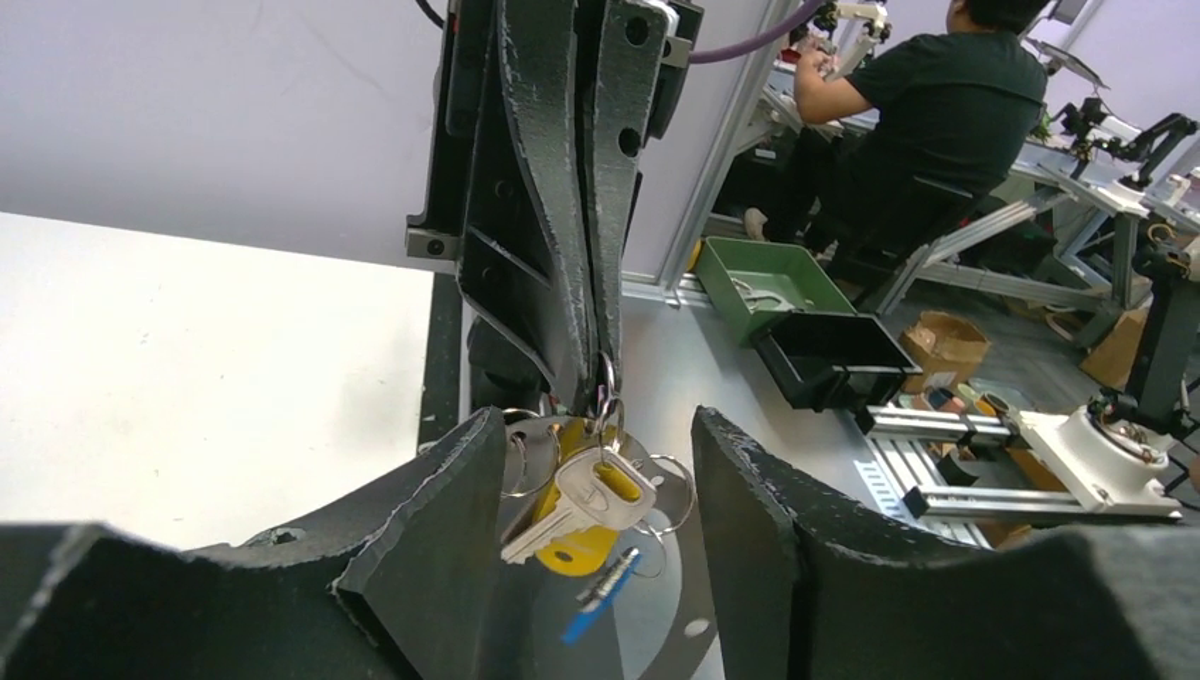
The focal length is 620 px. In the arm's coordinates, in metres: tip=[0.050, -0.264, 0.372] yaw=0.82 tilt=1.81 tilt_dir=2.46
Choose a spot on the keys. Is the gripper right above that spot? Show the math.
Keys: at (580, 507)
Going straight down, the gripper lands at: (583, 470)
Error right in the picture ≈ 0.003 m
Error up in the picture ≈ -0.002 m
Picture right, in the arm's axes = (cos(yaw), sin(yaw)) = (cos(0.82), sin(0.82)) = (0.682, 0.731)
Picture up, in the arm's axes = (-sin(yaw), cos(yaw)) = (-0.731, 0.682)
Move = error right · picture right + error up · picture up = 0.003 · (0.682, 0.731) + (-0.002) · (-0.731, 0.682) = (0.004, 0.001) m
New position = tip + move = (0.050, -0.264) + (0.004, 0.001) = (0.054, -0.263) m
Length of the move = √(0.004² + 0.001²) = 0.004 m
Lined up (within 0.02 m)? 0.004 < 0.02, so yes
